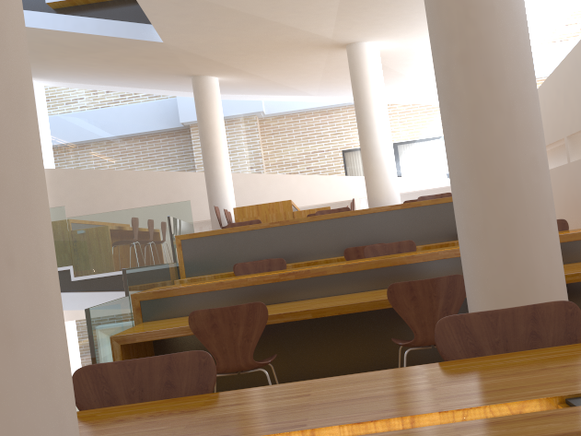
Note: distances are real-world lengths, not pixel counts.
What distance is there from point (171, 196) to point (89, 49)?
398 cm

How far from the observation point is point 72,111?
1532 cm

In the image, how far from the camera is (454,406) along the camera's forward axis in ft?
4.70

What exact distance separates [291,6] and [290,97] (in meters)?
6.39

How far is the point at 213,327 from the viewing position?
3.95m

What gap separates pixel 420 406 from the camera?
58.0 inches

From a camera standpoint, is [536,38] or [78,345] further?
[78,345]

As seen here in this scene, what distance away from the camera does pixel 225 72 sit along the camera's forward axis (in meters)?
12.6

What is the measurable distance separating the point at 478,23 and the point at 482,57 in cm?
14

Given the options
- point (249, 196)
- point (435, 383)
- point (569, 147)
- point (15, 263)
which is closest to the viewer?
point (15, 263)

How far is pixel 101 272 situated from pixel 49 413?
9771 millimetres

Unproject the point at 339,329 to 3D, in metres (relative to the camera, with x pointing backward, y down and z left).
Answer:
(-4.88, 0.67, -0.29)

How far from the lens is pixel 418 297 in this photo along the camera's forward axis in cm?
390

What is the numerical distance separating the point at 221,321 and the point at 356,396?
2.35 meters

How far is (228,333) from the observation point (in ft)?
12.9

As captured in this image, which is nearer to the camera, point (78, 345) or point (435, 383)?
point (435, 383)

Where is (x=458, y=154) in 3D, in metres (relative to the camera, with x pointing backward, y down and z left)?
(-3.50, -0.27, -0.72)

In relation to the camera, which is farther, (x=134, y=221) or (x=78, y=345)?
(x=78, y=345)

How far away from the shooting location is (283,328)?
4.89 meters

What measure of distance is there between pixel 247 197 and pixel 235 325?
11.0 m

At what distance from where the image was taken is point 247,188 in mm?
14876

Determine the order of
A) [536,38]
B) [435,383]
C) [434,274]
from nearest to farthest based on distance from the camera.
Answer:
[435,383] < [434,274] < [536,38]

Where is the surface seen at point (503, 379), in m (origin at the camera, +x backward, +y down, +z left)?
(-1.61, 0.32, -0.42)
